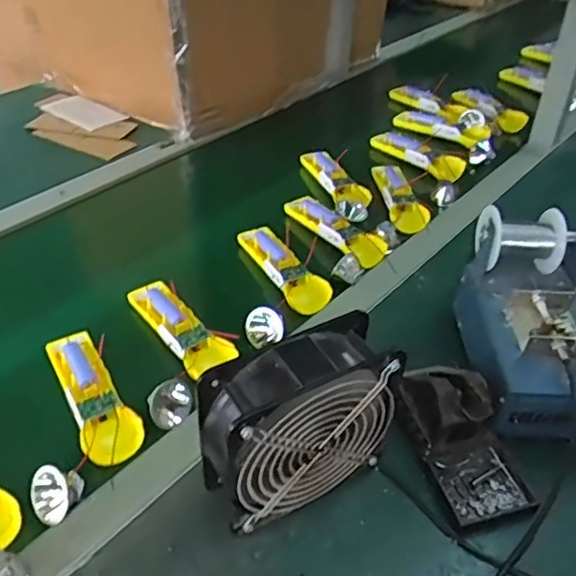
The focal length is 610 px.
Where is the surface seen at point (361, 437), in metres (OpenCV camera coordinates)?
(0.058, 0.117, 0.476)

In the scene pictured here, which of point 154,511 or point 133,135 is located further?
point 133,135

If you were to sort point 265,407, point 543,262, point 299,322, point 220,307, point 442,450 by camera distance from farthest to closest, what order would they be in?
point 220,307
point 299,322
point 543,262
point 442,450
point 265,407

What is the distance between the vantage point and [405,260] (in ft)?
2.213

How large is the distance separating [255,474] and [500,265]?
31.4cm

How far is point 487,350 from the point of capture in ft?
1.779

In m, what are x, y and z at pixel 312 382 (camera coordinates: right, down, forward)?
(0.016, 0.064, 0.412)

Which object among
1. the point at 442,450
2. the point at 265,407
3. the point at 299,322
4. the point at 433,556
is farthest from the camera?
the point at 299,322

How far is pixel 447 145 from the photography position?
2.781ft

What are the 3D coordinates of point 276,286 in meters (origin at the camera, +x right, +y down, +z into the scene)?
(-0.013, -0.002, 0.679)

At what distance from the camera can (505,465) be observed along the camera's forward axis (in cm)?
51.3

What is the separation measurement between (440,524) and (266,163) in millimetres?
645

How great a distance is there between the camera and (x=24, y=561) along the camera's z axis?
447 mm

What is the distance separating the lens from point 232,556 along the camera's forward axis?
18.22 inches

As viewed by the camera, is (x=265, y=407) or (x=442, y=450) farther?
(x=442, y=450)

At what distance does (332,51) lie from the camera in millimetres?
911

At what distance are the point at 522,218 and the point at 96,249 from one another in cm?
71.0

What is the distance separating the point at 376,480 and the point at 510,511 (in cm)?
10.8

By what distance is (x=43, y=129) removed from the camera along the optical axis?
2.921 feet

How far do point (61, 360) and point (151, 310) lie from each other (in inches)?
4.09

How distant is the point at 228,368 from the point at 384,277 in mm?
286

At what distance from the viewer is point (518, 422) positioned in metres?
0.523

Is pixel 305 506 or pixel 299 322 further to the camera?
pixel 299 322
